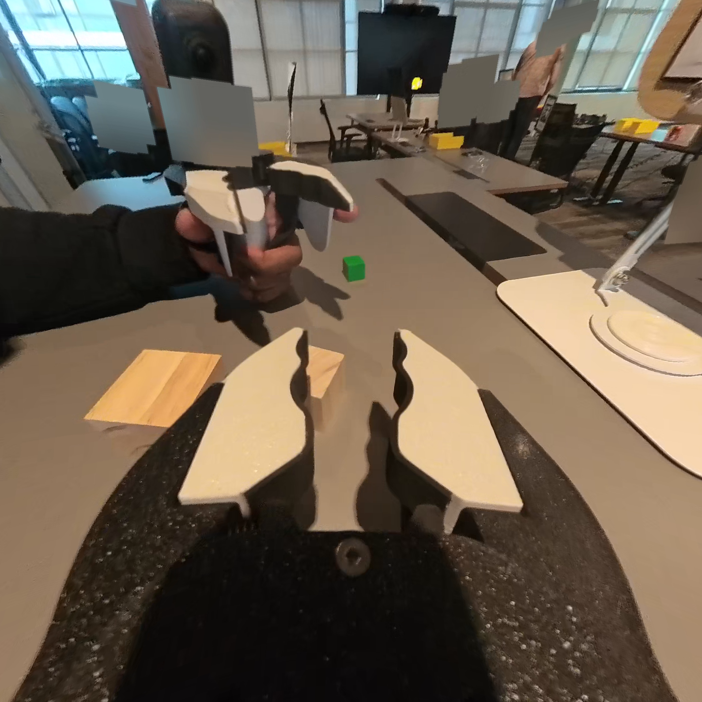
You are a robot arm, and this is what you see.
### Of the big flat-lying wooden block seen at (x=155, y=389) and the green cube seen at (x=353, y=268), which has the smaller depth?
The big flat-lying wooden block

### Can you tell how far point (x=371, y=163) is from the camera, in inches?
Approximately 27.9 inches

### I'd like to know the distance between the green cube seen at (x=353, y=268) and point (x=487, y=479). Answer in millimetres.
Approximately 286 millimetres

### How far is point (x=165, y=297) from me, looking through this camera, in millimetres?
Approximately 316 millimetres

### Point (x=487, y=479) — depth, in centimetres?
Approximately 6.5 centimetres

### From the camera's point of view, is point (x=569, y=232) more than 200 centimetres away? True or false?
True

